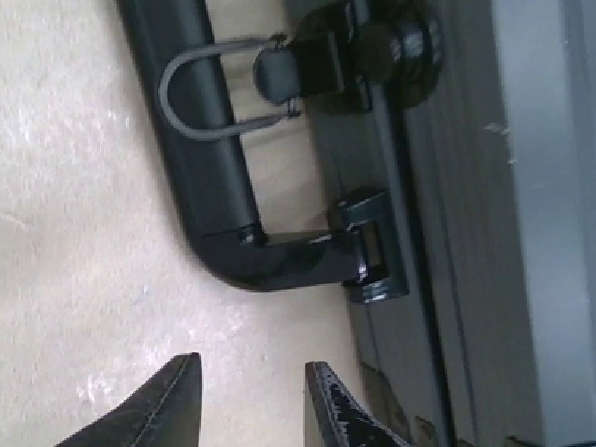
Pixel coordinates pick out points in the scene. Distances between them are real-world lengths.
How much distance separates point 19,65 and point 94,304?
8.0cm

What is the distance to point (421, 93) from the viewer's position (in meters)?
0.183

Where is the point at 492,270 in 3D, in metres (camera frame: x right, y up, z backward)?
(0.056, -0.014, -0.184)

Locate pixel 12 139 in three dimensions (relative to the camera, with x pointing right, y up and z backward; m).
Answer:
(-0.089, 0.026, -0.196)

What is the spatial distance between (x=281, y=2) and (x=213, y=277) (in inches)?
4.11

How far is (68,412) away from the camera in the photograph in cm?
21.2

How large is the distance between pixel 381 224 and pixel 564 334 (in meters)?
0.065

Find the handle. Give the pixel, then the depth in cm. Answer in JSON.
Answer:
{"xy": [204, 132], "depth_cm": 20.3}

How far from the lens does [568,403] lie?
0.187m

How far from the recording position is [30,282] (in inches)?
7.96

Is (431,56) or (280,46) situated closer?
(431,56)

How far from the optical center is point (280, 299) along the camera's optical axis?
0.820 feet

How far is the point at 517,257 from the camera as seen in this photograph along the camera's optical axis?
17.5 centimetres

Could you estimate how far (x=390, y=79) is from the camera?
182 millimetres

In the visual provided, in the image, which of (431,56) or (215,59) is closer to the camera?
(431,56)

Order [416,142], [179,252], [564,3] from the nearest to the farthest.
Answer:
[564,3] < [416,142] < [179,252]

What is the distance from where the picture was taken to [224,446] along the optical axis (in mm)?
244
